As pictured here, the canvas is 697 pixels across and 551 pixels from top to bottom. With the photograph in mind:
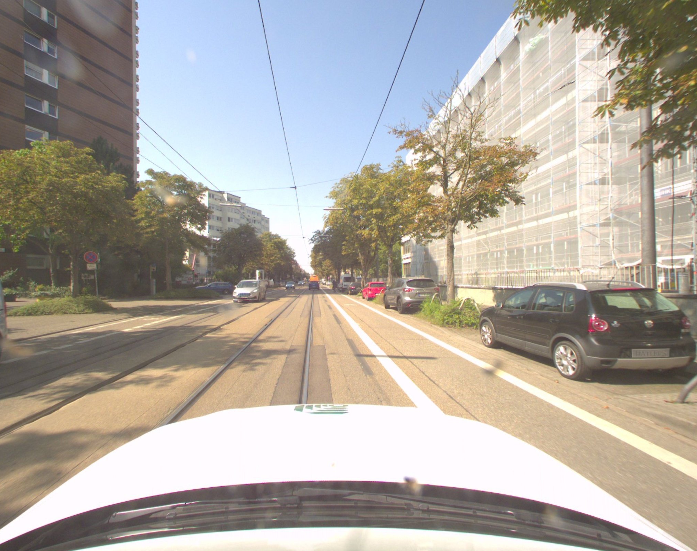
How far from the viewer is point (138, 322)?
479 inches

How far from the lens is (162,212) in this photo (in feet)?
82.0

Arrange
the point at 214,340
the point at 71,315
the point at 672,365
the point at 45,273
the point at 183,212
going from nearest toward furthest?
the point at 672,365
the point at 214,340
the point at 71,315
the point at 183,212
the point at 45,273

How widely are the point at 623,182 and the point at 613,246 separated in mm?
2669

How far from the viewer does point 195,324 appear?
37.1 ft

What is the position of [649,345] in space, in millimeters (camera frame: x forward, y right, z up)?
(5194, 4244, -983)

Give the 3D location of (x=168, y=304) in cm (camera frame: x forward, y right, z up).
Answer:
(2131, -1225, -196)

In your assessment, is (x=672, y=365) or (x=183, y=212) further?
(x=183, y=212)

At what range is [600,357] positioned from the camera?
5.22 m

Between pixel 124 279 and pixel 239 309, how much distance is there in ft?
56.4

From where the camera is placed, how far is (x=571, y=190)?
22.4 metres

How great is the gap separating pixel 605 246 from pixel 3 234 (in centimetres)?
3489

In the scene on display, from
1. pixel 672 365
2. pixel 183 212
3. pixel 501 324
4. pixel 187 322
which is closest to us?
pixel 672 365

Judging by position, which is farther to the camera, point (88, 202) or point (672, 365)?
point (88, 202)

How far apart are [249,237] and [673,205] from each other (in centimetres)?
4749

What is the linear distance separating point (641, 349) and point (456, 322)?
16.6ft

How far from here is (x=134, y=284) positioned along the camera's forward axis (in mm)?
30516

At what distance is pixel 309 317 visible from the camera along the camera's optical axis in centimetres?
1326

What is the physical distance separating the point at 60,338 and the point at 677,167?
2140 cm

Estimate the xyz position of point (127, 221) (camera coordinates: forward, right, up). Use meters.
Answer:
(17.26, -12.32, 2.97)

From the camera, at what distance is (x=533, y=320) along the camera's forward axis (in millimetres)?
6515

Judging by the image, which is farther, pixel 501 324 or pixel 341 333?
pixel 341 333

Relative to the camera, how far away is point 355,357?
6535 millimetres
